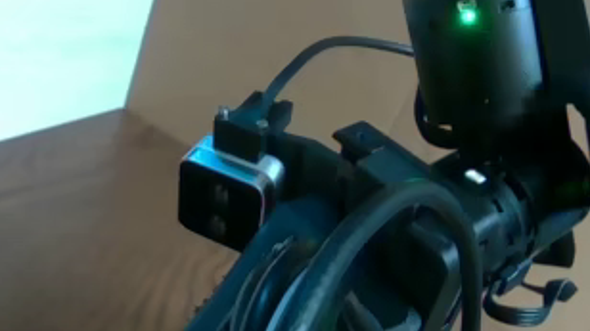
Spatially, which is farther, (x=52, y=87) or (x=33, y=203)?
(x=52, y=87)

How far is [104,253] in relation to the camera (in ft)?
2.207

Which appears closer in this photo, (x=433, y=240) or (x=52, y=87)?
(x=433, y=240)

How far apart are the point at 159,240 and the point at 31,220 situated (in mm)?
150

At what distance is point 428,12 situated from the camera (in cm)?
25.9

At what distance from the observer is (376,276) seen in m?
0.206

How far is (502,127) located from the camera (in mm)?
256

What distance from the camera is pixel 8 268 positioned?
0.588 metres

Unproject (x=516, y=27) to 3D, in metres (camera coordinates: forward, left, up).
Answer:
(0.249, -0.085, 0.053)

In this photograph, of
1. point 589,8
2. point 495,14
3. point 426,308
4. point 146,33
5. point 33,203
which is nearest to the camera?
point 426,308

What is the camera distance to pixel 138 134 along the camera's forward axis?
3.203ft

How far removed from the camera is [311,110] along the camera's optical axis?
0.923 m

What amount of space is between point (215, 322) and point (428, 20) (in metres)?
0.149

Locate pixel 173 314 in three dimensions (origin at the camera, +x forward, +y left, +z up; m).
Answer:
(0.634, 0.127, -0.155)

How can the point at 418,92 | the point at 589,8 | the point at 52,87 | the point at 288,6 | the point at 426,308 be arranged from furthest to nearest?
the point at 288,6 → the point at 52,87 → the point at 589,8 → the point at 418,92 → the point at 426,308

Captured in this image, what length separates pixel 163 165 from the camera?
918mm

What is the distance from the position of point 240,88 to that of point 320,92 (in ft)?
0.412

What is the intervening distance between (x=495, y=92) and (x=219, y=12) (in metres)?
0.727

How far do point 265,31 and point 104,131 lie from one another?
285 mm

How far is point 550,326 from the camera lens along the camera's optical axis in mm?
887

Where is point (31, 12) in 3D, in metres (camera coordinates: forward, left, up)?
(0.727, 0.315, 0.183)

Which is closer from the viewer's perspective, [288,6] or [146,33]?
[288,6]
